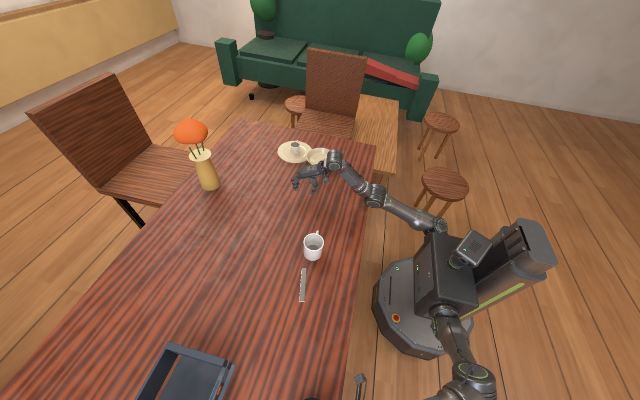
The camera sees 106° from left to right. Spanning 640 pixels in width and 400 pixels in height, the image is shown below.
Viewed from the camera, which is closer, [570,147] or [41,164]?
[41,164]

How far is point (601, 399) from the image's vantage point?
1.463 m

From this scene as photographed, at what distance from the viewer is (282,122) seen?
10.190 ft

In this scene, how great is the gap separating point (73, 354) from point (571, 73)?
228.90 inches

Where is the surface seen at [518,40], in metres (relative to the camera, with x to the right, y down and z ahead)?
(2.821, -2.267, 3.449)

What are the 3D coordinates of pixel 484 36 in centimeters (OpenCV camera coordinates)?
(237.4, -236.0, 350.3)

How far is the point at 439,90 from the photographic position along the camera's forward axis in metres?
4.082

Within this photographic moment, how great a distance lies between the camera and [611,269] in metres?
2.063

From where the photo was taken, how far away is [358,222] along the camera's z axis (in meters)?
1.222

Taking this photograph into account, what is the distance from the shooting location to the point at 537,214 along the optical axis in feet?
7.907

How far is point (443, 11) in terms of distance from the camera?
3.407m

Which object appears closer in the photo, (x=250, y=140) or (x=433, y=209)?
(x=250, y=140)

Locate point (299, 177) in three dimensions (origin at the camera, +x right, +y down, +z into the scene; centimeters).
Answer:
(-9.7, -10.7, 114.9)

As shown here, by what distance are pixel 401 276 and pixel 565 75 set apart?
4.403 meters

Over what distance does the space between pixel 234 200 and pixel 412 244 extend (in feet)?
5.002

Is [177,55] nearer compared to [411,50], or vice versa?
[411,50]

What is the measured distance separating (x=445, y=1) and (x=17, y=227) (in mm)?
5225

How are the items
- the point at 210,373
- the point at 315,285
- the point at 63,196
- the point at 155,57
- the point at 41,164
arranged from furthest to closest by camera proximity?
the point at 155,57 → the point at 41,164 → the point at 63,196 → the point at 315,285 → the point at 210,373

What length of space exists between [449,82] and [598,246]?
3.025m

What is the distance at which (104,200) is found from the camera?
83.34 inches

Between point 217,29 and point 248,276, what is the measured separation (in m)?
4.895

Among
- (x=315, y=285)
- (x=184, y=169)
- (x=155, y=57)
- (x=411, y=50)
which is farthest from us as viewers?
(x=155, y=57)

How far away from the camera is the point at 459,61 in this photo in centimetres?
379.4
